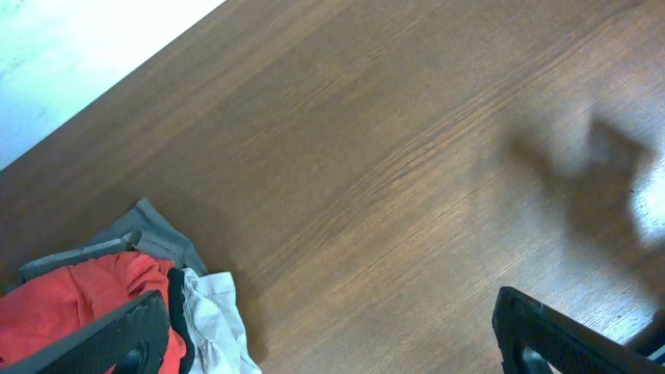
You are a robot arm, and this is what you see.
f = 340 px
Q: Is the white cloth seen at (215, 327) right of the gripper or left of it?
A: Left
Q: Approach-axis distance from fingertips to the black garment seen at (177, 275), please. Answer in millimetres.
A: 258 mm
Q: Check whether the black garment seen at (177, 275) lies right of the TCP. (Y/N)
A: N
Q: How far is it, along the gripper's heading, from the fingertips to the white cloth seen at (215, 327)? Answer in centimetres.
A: 21.9 cm
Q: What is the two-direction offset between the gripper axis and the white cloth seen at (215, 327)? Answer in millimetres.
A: Left: 143 mm, down: 259 mm
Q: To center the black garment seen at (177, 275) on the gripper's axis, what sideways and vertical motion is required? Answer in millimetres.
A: Left: 197 mm, down: 212 mm
